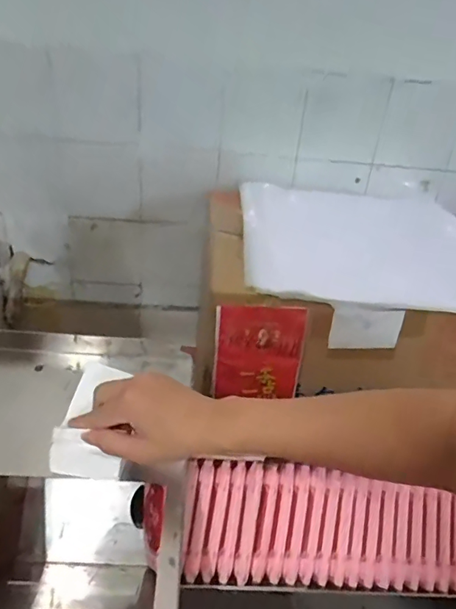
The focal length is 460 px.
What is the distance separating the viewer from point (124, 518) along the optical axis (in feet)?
1.835

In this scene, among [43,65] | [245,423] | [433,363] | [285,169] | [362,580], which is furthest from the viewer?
[285,169]

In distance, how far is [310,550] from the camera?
49.2cm

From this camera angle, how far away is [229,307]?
637 mm

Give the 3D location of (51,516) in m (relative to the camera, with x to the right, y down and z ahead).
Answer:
(-0.206, 0.248, 0.543)

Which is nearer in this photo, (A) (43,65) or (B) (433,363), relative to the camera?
(B) (433,363)

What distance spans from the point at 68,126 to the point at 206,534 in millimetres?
757

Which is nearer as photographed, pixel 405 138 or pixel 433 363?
pixel 433 363

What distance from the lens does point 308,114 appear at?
2.755 feet

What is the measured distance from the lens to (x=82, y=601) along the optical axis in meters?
0.515

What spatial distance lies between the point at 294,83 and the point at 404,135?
38.2cm

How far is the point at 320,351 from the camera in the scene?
0.680 meters

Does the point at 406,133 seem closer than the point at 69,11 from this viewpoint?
No

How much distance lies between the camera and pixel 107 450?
415 mm

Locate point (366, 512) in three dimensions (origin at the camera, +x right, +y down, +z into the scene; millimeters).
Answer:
(155, 232, 519)

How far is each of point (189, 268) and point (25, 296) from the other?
39.1 centimetres

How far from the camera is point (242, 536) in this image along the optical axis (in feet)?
1.604

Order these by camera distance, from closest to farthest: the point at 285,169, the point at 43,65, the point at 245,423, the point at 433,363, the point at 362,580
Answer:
the point at 245,423 < the point at 362,580 < the point at 433,363 < the point at 43,65 < the point at 285,169

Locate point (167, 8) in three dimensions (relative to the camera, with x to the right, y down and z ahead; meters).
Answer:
(-0.096, -0.466, 0.732)

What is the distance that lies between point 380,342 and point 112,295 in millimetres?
616

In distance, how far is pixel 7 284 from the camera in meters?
0.981

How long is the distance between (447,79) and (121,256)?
702 mm

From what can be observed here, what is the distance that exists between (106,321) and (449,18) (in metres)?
0.861
